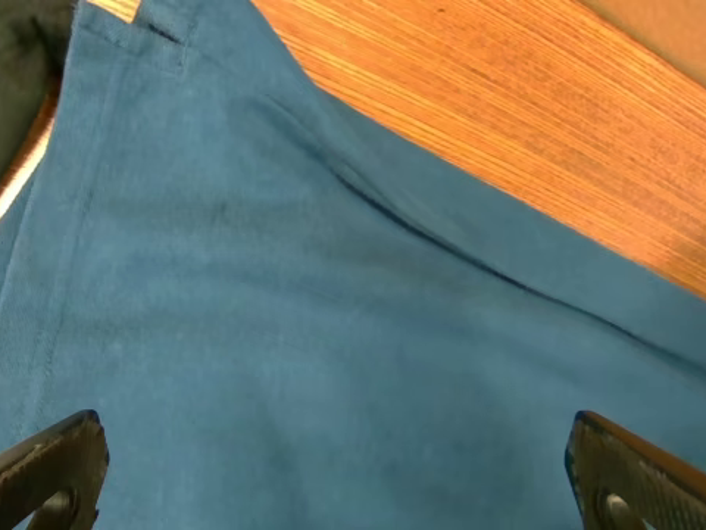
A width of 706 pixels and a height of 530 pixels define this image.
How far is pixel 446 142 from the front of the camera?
25.4cm

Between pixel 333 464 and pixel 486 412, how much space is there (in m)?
0.085

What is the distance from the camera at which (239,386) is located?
0.215 m

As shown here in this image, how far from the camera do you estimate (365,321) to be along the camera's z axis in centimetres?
23.4

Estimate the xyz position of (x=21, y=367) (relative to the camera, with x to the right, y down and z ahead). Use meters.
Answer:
(-0.133, 0.041, 0.186)

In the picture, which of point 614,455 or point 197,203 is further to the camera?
point 197,203

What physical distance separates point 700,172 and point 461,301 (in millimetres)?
191

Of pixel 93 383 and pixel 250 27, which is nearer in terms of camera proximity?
pixel 93 383

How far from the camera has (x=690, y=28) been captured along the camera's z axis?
27.2 cm

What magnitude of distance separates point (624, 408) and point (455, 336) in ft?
0.389

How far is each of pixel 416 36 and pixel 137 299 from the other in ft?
0.628

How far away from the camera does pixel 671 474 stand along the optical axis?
0.069 m

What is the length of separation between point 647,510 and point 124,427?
7.60 inches

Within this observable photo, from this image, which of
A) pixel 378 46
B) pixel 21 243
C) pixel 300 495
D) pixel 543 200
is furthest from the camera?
pixel 543 200

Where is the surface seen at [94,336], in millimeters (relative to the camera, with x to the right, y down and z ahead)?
(-109, 30, 198)

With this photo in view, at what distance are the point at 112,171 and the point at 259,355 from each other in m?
0.104

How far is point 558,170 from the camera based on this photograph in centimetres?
27.4

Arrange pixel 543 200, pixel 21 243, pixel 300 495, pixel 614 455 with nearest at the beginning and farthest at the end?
1. pixel 614 455
2. pixel 21 243
3. pixel 300 495
4. pixel 543 200

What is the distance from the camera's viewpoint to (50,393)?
0.190 m

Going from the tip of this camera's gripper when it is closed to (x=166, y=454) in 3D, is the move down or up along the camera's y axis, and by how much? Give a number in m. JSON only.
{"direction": "down", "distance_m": 0.048}

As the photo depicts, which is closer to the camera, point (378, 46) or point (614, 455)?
point (614, 455)

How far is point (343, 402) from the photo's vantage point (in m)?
0.229

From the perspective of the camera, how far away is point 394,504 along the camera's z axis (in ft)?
0.766

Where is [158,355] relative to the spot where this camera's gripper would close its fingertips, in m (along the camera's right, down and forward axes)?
(-0.082, 0.005, 0.110)

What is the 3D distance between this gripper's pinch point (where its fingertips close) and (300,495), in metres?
0.147

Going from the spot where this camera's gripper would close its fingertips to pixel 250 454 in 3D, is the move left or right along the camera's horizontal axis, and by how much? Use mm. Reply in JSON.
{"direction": "left", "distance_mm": 43}

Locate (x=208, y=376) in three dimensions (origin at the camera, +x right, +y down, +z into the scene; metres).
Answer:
(-0.065, 0.050, 0.211)
